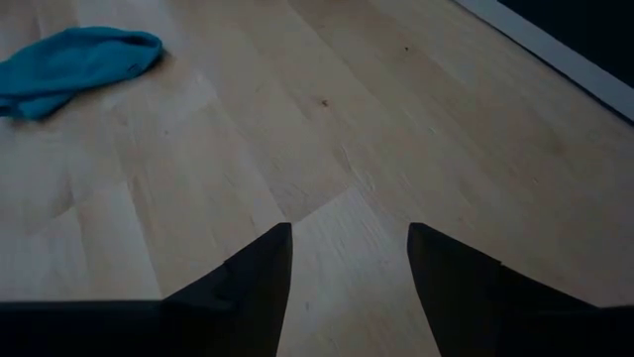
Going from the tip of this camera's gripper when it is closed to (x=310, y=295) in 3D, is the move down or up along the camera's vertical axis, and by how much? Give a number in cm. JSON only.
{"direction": "down", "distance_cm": 4.2}

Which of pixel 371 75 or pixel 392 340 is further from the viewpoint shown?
pixel 371 75

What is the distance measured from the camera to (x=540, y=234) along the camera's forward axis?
155 mm

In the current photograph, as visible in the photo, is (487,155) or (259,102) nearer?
(487,155)

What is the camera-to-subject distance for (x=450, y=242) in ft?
0.287

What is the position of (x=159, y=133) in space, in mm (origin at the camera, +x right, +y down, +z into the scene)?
(-123, -36, 249)

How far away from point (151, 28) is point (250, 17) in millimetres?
107

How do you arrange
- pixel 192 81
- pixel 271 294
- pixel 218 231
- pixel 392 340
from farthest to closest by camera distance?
pixel 192 81
pixel 218 231
pixel 392 340
pixel 271 294

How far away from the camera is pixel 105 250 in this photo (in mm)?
216

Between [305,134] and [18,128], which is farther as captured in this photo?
[18,128]

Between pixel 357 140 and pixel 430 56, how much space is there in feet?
0.260

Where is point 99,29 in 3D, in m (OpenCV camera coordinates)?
(-0.186, -0.128, 0.272)

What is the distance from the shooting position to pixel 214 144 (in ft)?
0.759

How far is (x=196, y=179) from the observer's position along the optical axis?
0.221 metres

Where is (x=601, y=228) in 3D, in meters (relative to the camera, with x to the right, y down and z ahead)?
(0.133, 0.023, 0.150)

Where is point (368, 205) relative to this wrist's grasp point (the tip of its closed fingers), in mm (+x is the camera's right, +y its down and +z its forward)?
(18, -4, 74)

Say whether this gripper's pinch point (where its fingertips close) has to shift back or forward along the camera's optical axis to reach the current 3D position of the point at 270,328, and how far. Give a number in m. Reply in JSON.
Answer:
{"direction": "back", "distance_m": 0.031}

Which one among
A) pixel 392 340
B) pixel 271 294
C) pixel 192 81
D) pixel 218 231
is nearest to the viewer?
pixel 271 294

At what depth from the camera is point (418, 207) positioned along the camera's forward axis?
6.91 inches

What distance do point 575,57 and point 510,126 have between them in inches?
1.98

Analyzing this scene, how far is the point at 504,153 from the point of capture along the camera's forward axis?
176 mm

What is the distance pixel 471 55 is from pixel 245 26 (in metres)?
0.185

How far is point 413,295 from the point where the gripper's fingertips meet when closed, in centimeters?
7.2

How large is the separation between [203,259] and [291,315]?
0.066 metres

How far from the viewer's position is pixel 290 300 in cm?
17.2

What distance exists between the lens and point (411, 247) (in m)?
0.103

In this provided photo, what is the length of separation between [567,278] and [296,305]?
0.129m
